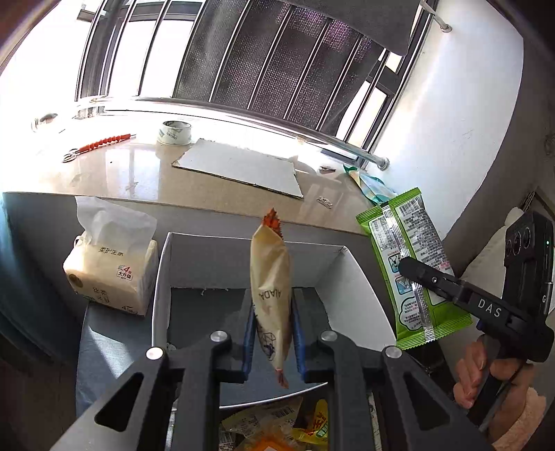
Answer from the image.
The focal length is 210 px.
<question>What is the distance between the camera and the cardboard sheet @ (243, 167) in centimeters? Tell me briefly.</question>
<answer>That's 45.8cm.</answer>
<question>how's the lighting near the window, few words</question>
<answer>very bright, partly washed out</answer>
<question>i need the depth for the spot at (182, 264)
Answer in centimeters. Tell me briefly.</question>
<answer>28.3cm from the camera.</answer>
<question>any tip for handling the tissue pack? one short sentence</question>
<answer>Grip it gently by the sides so the soft pack doesn't get crushed.</answer>
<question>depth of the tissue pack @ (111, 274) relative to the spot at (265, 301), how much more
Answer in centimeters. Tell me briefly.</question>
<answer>Looks like 11.7cm.</answer>
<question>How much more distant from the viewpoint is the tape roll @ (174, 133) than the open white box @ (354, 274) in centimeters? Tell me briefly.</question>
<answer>Depth difference is 10.3cm.</answer>
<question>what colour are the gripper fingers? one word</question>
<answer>black</answer>
